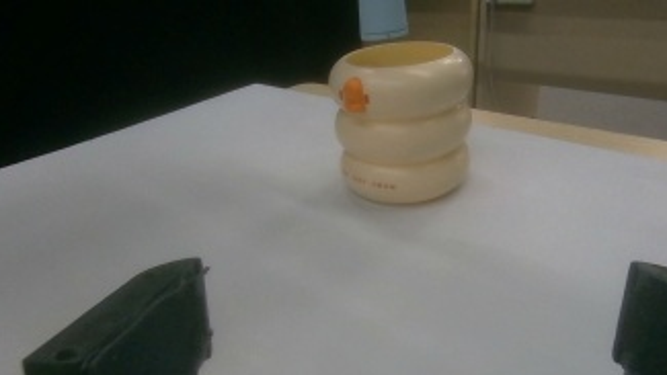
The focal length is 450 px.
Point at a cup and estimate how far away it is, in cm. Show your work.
Position in the image: (403, 121)
Edge pixels: (337, 131), (471, 114)
Size in the image = sqrt((471 - 337)^2 + (131 - 114)^2) = 135 px
True size: about 9.7 cm
Distance from the camera = focal length * true size / size in the image = 450 * 9.7 / 135 = 32.3 cm
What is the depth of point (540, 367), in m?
0.21
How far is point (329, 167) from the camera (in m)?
0.40
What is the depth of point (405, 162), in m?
0.31
